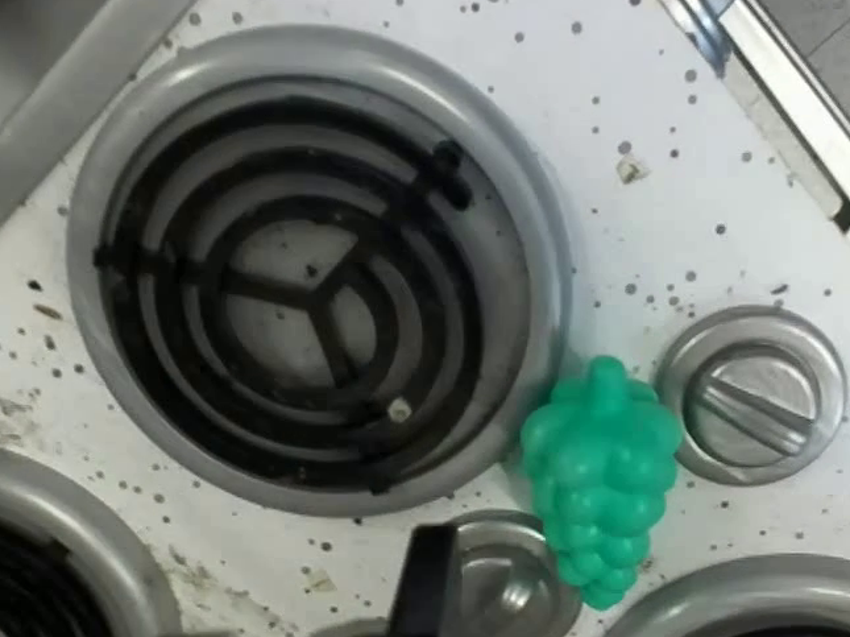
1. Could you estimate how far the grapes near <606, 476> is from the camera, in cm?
24.8 centimeters
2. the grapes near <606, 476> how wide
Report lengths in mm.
44 millimeters
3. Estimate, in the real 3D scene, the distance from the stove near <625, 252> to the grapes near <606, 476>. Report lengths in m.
0.062 meters
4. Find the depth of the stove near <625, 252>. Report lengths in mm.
262 millimeters
